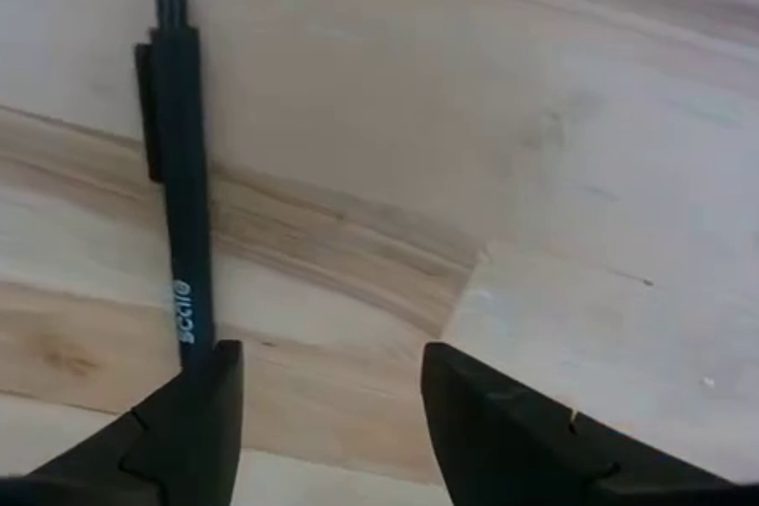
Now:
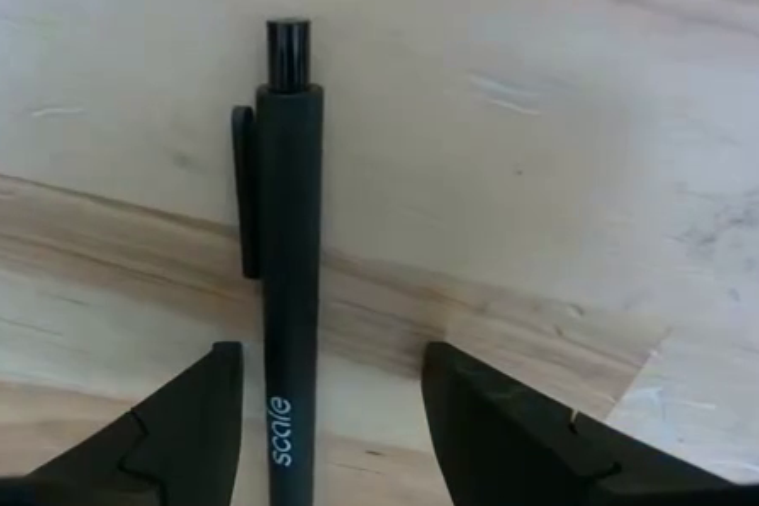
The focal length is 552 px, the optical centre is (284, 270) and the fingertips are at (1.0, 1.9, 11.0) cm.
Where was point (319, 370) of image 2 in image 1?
[213, 266]
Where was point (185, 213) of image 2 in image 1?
[103, 129]
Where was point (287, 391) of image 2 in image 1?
[187, 277]
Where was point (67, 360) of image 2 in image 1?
[16, 256]
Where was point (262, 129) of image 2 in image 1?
[156, 62]
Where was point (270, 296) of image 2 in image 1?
[171, 201]
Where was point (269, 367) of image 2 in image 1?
[169, 256]
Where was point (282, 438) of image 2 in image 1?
[185, 318]
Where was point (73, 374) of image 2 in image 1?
[21, 268]
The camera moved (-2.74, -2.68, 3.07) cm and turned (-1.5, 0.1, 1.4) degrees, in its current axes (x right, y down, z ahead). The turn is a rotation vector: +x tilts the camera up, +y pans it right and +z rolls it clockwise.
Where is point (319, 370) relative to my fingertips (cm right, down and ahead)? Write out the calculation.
In image 1: (213, 266)
Lens distortion: small
Corrected for the turn = (213, 266) rotated by (1.5, -0.1, -1.4) degrees = (212, 253)
Shift in y = 253 - 370 = -117 px
Pixels from centre = 253 - 270 = -17 px
Depth = (focal length * move down - pixels from centre * move ahead) / shift = (552 * (-2.68) - (-17) * 3.07) / (-117) = (-1479.36 - (-52.19)) / (-117) = -1427.17 / (-117) = 12.2 cm
Right of the camera = (x - centre x) * depth / focal length = (319 - 284) * 12.2 / 552 = 0.8 cm
Down from the camera = (y - centre y) * depth / focal length = (370 - 270) * 12.2 / 552 = 2.2 cm
Offset = (right, down, depth) - fingertips = (0.8, 2.2, 12.2) - (1.0, 1.9, 11.0) = (-0.2, 0.3, 1.2) cm
Would closing now pinch that exact spot? maybe
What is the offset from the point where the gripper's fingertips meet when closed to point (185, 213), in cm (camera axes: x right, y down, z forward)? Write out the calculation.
In image 1: (103, 129)
Lens distortion: small
Corrected for the turn = (103, 129) rotated by (1.5, -0.1, -1.4) degrees = (97, 118)
Shift in y = 118 - 213 = -95 px
Pixels from centre = 118 - 270 = -152 px
Depth = (focal length * move down - pixels from centre * move ahead) / shift = (552 * (-2.68) - (-152) * 3.07) / (-95) = (-1479.36 - (-466.64)) / (-95) = -1012.72 / (-95) = 10.7 cm
Right of the camera = (x - centre x) * depth / focal length = (185 - 284) * 10.7 / 552 = -1.9 cm
Down from the camera = (y - centre y) * depth / focal length = (213 - 270) * 10.7 / 552 = -1.1 cm
Offset = (right, down, depth) - fingertips = (-1.9, -1.1, 10.7) - (1.0, 1.9, 11.0) = (-2.9, -3.0, -0.3) cm
Would closing now pinch that exact spot? no
